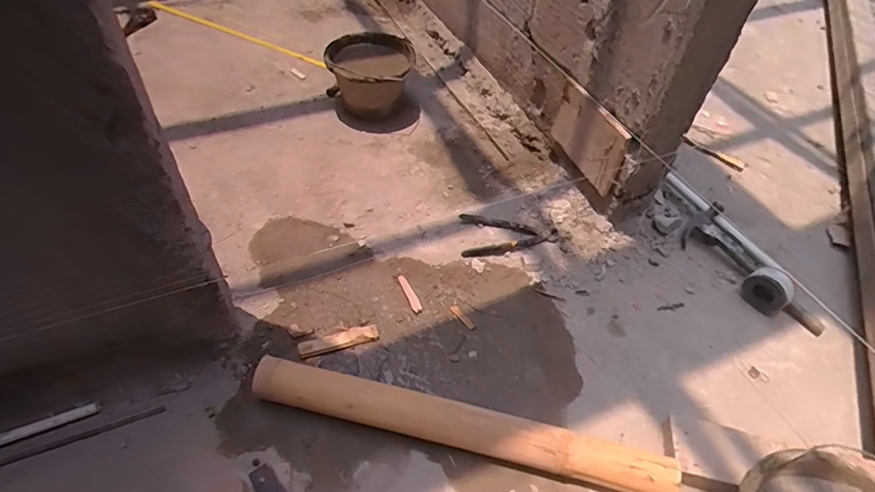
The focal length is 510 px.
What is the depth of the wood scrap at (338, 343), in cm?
94.8
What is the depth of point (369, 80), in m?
1.386
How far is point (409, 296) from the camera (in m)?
1.024
